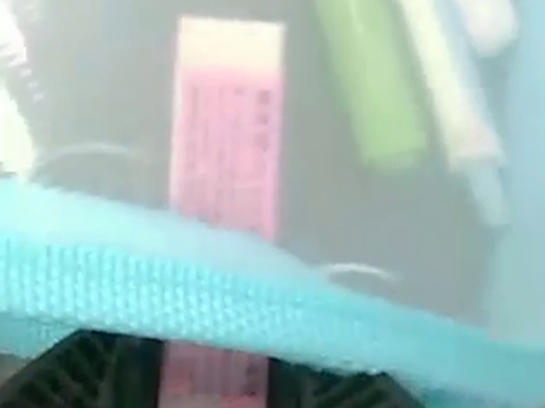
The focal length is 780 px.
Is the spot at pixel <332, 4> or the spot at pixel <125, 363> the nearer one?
spot at pixel <125, 363>
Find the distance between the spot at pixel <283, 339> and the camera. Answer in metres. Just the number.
0.107
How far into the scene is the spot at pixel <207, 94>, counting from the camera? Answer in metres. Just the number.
0.122
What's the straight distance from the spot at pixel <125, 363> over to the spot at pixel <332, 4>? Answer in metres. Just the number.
0.107
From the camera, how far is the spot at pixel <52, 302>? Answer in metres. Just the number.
0.110
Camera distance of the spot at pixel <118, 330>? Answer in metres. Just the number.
0.111
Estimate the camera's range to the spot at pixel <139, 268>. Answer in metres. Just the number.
0.113
